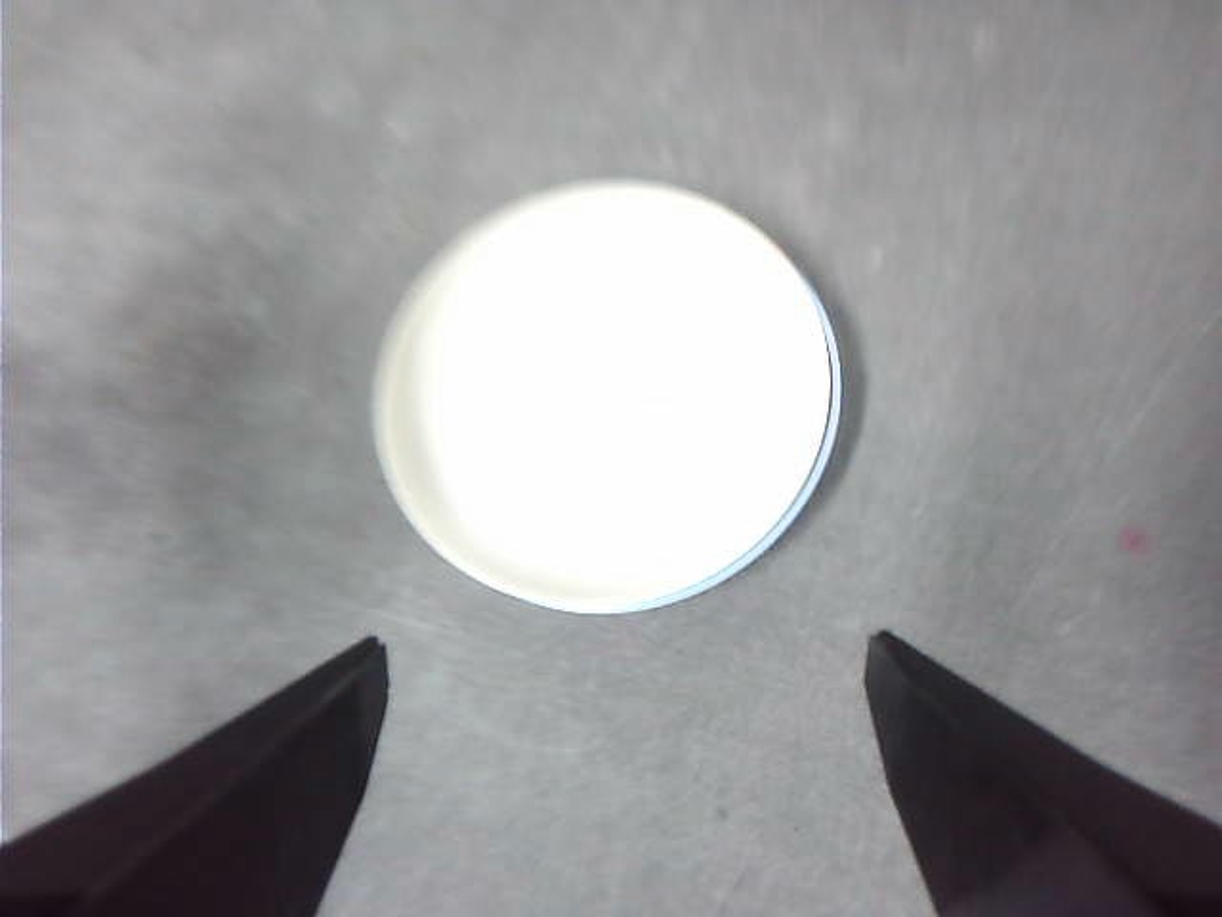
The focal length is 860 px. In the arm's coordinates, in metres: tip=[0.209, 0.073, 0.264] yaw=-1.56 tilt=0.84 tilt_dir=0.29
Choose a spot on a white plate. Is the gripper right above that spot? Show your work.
White plate: at (608, 381)
Spot straight below the gripper: (803, 783)
Gap right in the image ≈ -0.077 m
Gap up in the image ≈ 0.180 m
Image right, in the arm's axes = (cos(yaw), sin(yaw)) = (cos(-1.56), sin(-1.56)) = (0.011, -1.000)
Image up, in the arm's axes = (-sin(yaw), cos(yaw)) = (1.000, 0.011)
Move = gap right × image right + gap up × image up = -0.077 × (0.011, -1.000) + 0.180 × (1.000, 0.011) = (0.179, 0.079) m
Target = tip + move = (0.209, 0.073) + (0.179, 0.079) = (0.388, 0.152) m
Length of the move = √(0.179² + 0.079²) = 0.196 m
Lined up (within 0.02 m)? 0.196 ≥ 0.02, so no
